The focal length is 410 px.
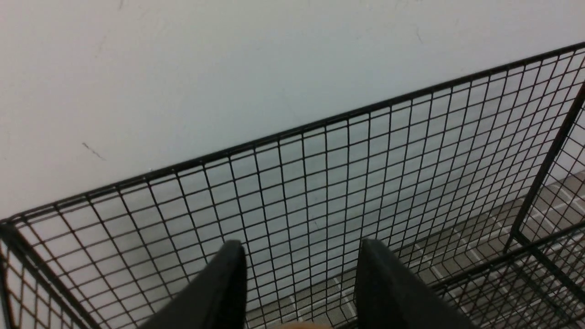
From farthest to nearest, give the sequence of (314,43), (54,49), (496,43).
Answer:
(496,43)
(314,43)
(54,49)

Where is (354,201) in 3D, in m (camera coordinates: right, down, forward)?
(0.051, 0.027, 0.350)

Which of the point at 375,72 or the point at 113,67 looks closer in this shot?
the point at 113,67

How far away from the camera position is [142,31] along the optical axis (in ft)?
0.600

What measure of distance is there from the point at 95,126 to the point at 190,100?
0.157ft

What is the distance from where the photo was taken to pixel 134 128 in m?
0.214

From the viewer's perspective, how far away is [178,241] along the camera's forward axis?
11.29 inches

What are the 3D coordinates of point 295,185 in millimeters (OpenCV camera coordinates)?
(1, 12, 299)

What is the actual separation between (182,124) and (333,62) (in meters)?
0.092

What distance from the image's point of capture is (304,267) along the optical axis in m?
0.392

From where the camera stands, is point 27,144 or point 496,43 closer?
point 27,144

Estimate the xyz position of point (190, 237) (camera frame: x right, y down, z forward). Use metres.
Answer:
(-0.073, 0.047, 0.289)

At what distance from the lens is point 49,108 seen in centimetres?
19.0

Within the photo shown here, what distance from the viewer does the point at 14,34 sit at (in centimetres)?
16.5

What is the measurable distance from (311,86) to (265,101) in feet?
0.096

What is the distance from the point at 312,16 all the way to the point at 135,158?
120mm

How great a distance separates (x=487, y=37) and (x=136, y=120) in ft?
0.732

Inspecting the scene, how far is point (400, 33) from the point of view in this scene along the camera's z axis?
0.240 meters

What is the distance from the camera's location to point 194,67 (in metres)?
0.204

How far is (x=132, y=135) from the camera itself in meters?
0.216

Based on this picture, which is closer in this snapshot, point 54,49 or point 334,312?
point 54,49

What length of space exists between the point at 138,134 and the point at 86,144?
0.99 inches

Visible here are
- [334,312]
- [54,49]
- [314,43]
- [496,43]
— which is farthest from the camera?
[334,312]
